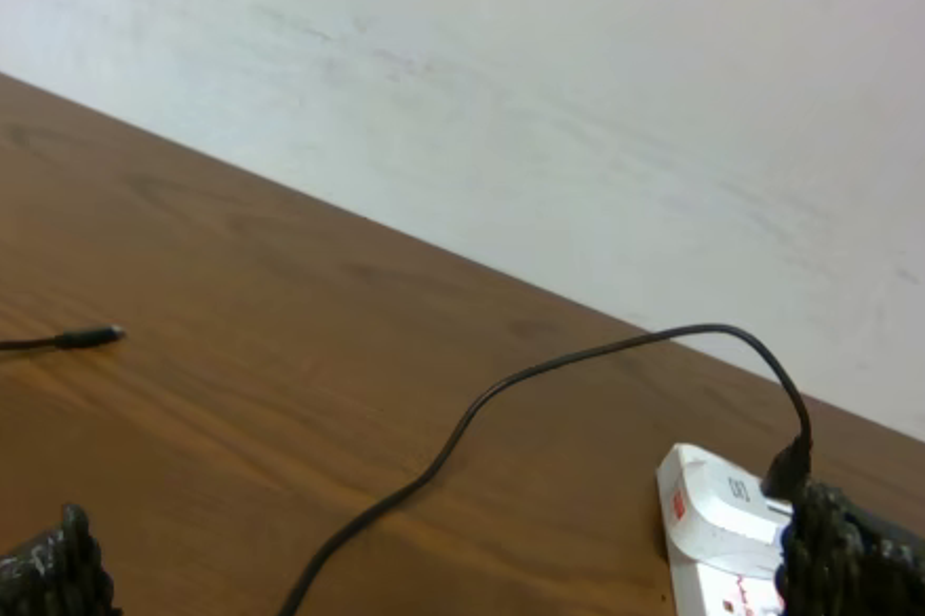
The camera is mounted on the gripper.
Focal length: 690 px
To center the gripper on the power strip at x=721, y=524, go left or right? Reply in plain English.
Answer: Relative to the end effector, the power strip at x=721, y=524 falls on the right.
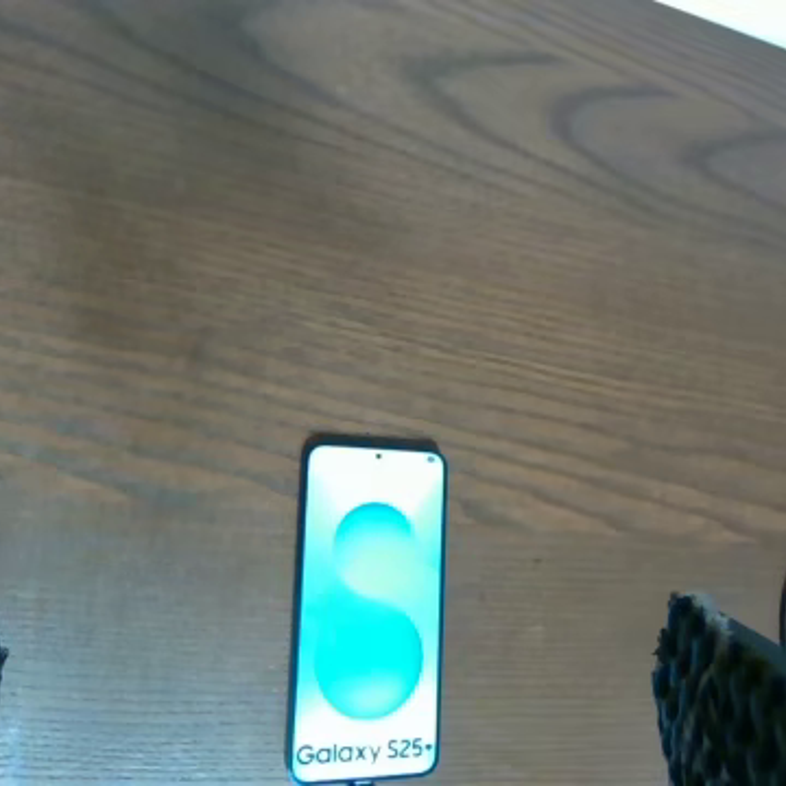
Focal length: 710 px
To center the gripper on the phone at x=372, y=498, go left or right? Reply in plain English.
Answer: Relative to the end effector, the phone at x=372, y=498 falls on the right.
